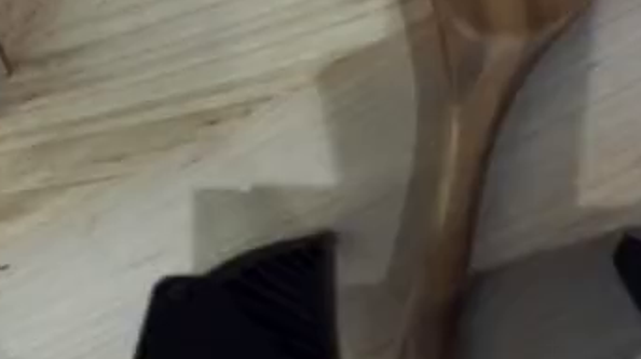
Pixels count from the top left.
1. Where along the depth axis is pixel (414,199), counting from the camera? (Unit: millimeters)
206 mm.
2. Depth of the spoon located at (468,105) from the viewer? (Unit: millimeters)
186 mm.
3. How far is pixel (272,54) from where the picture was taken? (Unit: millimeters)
199 mm.
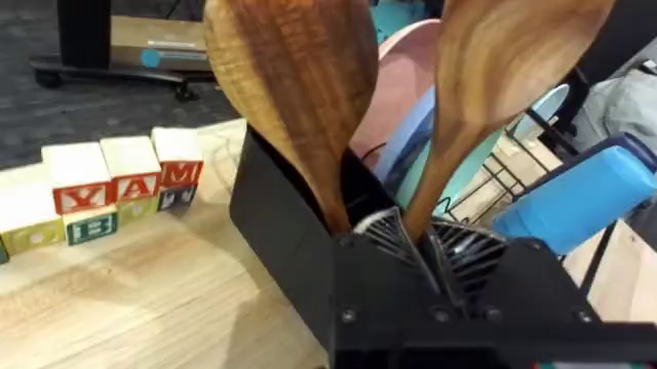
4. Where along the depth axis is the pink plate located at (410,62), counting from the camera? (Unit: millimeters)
372 mm.
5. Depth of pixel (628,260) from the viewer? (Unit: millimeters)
569 mm.
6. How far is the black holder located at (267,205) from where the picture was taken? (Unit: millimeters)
221 mm.
